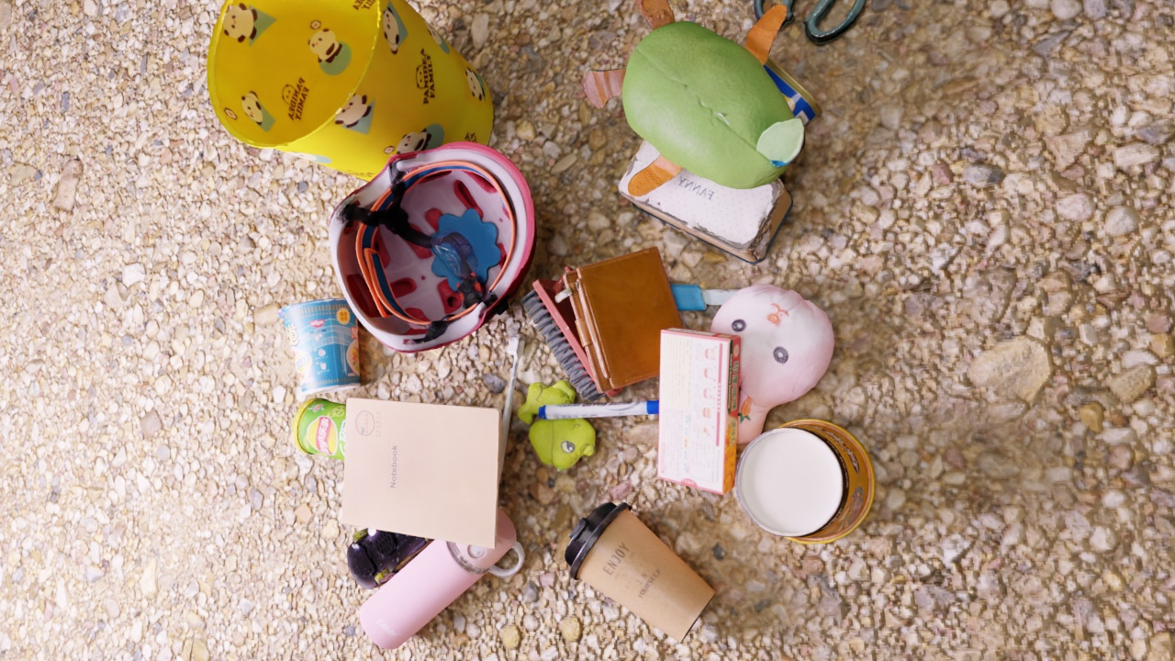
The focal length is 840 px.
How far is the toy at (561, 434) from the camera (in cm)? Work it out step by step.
Edge pixels: (532, 382), (575, 463)
Physical span parallel to the image plane: about 10.1 cm
Span in pixels = sqrt((575 - 532)^2 + (463 - 382)^2) = 92 px
Depth = focal length * physical span / span in pixels = 840 * 10.1 / 92 = 92.2 cm
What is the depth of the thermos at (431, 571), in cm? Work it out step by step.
Edge pixels: (360, 625), (515, 528)
Physical span parallel to the image plane: about 20.5 cm
Span in pixels = sqrt((515 - 360)^2 + (625 - 528)^2) = 183 px
Depth = focal length * physical span / span in pixels = 840 * 20.5 / 183 = 94.1 cm
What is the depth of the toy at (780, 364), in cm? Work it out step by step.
Edge pixels: (751, 285), (750, 442)
Physical span parallel to the image plane: about 15.5 cm
Span in pixels = sqrt((751 - 750)^2 + (442 - 285)^2) = 157 px
Depth = focal length * physical span / span in pixels = 840 * 15.5 / 157 = 82.9 cm
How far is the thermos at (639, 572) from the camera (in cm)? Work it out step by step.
Edge pixels: (576, 525), (701, 613)
Physical span parallel to the image plane: about 15.1 cm
Span in pixels = sqrt((701 - 576)^2 + (613 - 525)^2) = 153 px
Depth = focal length * physical span / span in pixels = 840 * 15.1 / 153 = 82.9 cm
